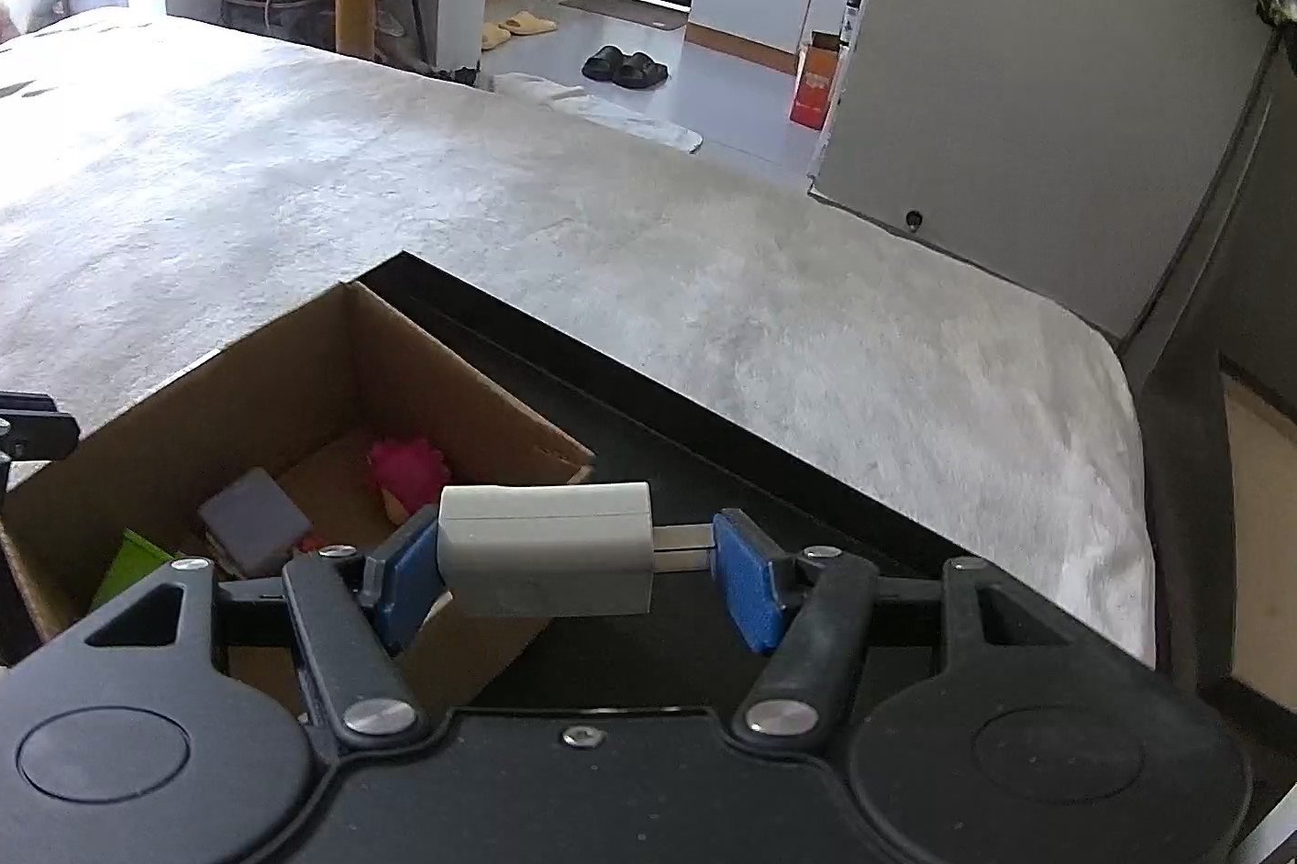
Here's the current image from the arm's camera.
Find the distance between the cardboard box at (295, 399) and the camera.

about 30.0 cm

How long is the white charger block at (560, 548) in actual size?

about 3.9 cm

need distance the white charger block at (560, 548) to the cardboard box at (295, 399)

about 22.4 cm

